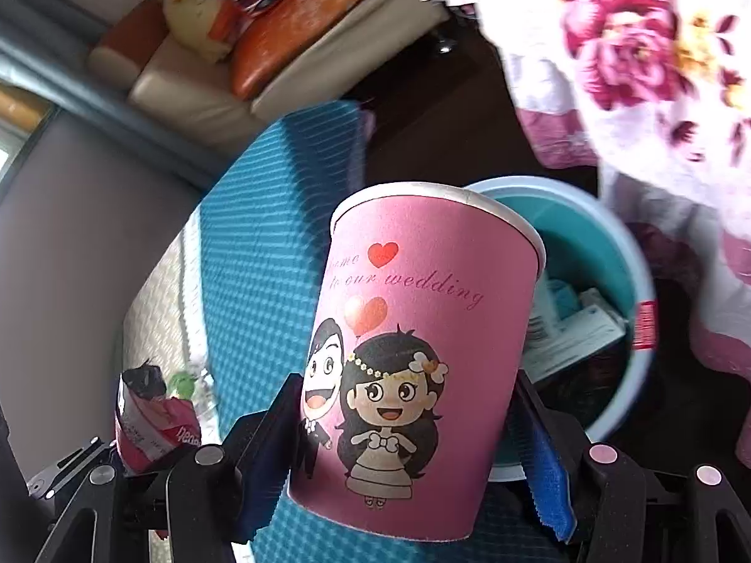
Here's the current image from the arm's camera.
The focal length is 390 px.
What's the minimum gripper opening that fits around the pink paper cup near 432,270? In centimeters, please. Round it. around 6 cm
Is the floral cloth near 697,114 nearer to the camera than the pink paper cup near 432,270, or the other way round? the pink paper cup
